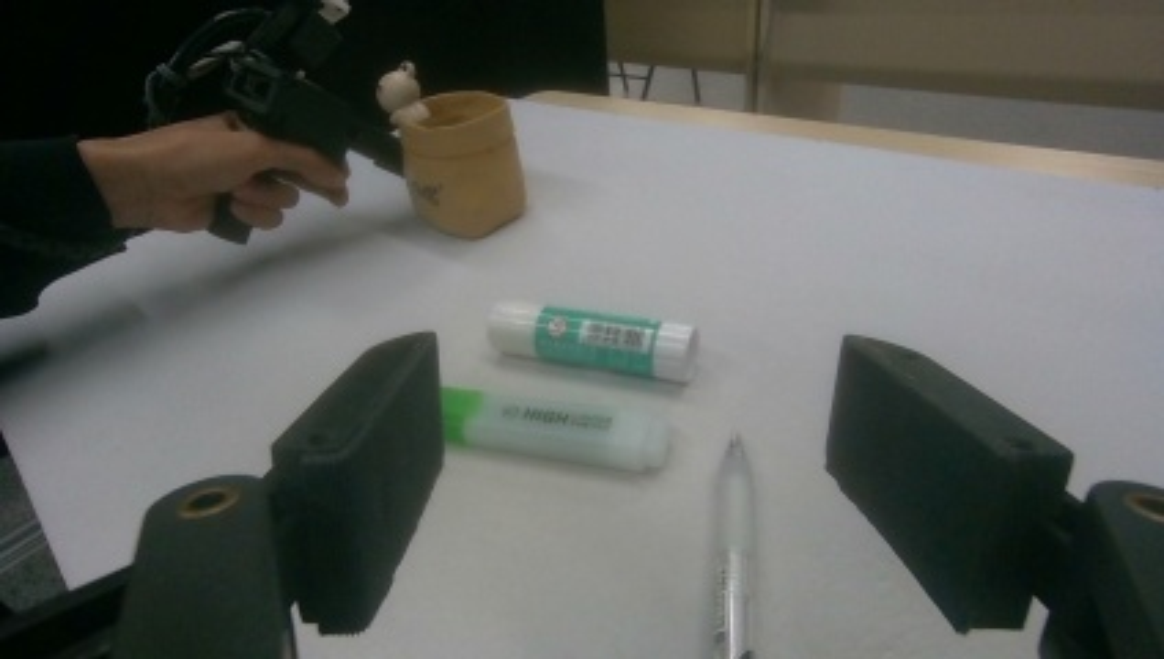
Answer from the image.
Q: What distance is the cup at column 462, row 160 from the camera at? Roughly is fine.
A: around 0.37 meters
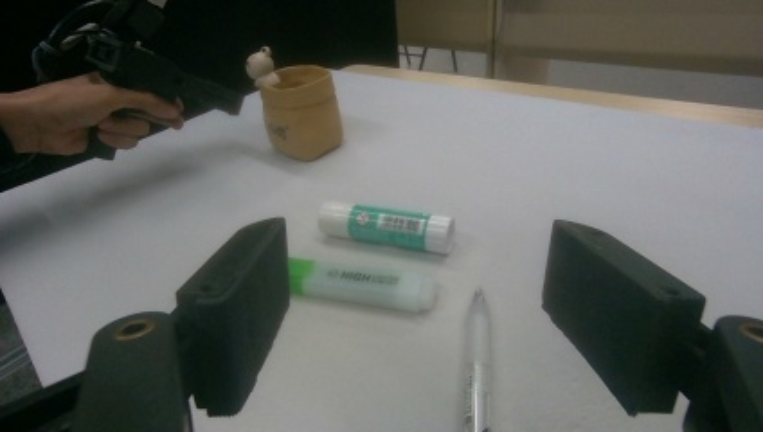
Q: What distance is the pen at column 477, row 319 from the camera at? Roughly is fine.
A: around 0.21 meters
